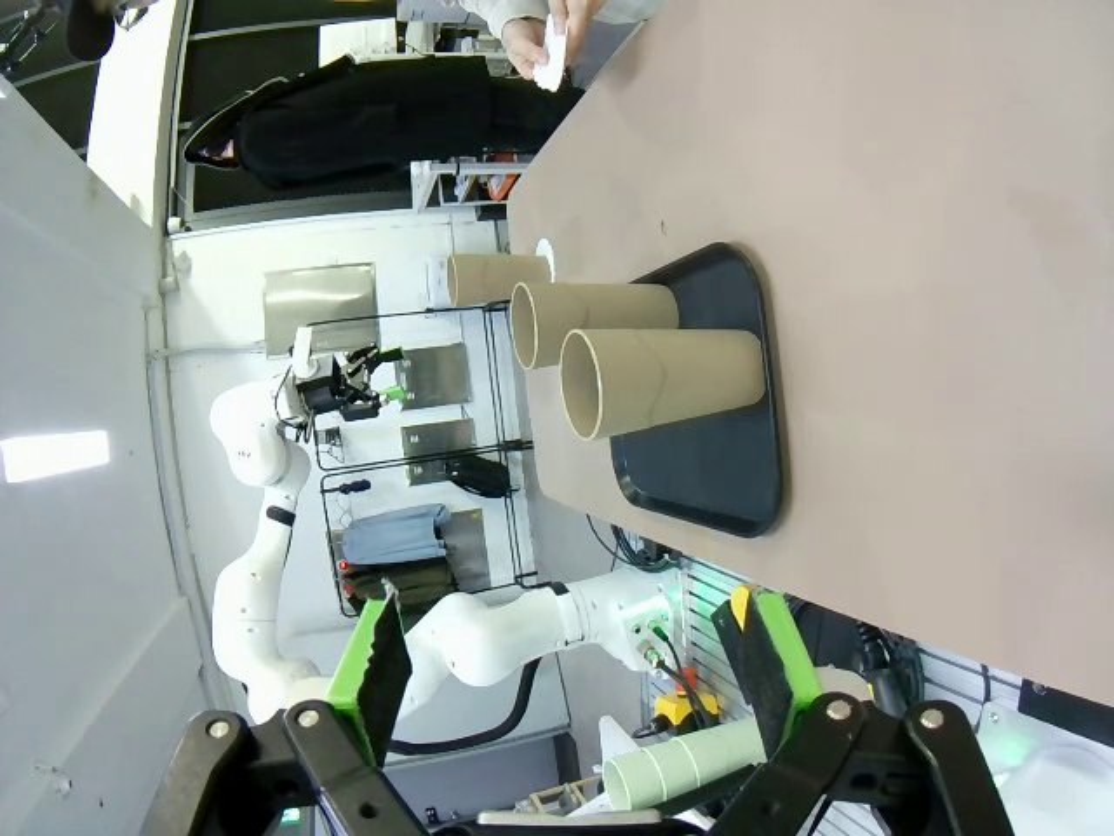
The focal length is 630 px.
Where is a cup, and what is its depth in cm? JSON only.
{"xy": [547, 312], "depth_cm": 57.0}
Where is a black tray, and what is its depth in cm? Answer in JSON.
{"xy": [705, 471], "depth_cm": 62.4}
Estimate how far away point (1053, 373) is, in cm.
26.1
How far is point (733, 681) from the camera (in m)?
0.886
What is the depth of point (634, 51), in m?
0.623
